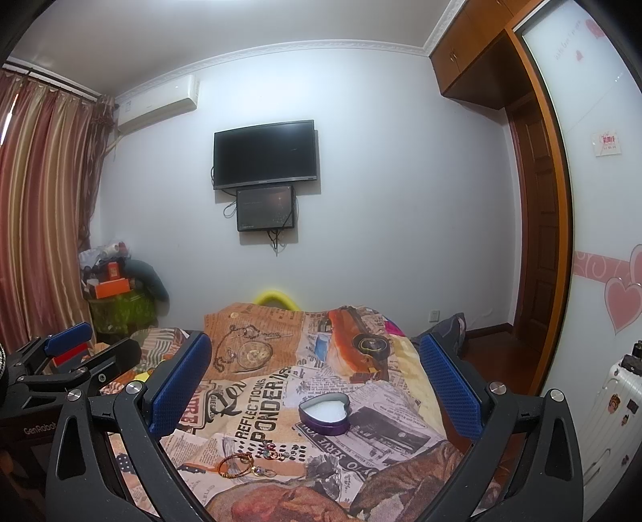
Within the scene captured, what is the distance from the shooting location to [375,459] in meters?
0.280

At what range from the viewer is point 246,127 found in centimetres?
150.1

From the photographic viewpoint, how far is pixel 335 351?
0.843 m

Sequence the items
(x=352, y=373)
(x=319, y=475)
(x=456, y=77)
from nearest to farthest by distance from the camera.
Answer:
1. (x=319, y=475)
2. (x=352, y=373)
3. (x=456, y=77)

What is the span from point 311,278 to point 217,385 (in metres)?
1.144

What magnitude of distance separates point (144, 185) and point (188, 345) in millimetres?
2167

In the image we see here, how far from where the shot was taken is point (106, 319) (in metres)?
1.314

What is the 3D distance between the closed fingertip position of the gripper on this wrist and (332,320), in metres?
0.939

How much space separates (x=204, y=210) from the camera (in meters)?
1.662

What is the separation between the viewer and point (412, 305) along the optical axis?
172.7 cm

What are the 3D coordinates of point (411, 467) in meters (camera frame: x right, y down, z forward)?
(0.138, 0.281, 0.238)

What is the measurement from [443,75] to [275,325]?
211.8 centimetres

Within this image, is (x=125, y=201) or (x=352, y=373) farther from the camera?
(x=125, y=201)

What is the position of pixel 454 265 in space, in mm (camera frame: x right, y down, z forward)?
(1081, -4, 1670)

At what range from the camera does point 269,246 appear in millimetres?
1688

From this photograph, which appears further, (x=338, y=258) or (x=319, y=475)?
(x=338, y=258)

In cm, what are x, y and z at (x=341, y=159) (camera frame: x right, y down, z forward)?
(20.3, -73.0, 158.5)

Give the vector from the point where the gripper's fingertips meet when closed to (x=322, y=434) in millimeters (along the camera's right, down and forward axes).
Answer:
(17, 266, 241)

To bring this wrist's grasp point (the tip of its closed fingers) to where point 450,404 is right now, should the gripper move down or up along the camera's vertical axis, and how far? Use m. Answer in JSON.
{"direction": "down", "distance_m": 0.021}

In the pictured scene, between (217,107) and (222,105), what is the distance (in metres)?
0.045

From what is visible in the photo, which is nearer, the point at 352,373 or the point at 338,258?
the point at 352,373

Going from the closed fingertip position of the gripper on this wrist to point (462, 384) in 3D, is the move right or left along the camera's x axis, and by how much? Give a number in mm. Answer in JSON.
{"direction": "right", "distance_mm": 56}

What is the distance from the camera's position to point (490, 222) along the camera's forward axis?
1.605m

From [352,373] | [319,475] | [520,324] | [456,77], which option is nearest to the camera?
[319,475]

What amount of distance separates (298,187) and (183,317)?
1342 mm

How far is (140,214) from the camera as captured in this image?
1.674 m

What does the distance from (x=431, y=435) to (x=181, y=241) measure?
1.889 metres
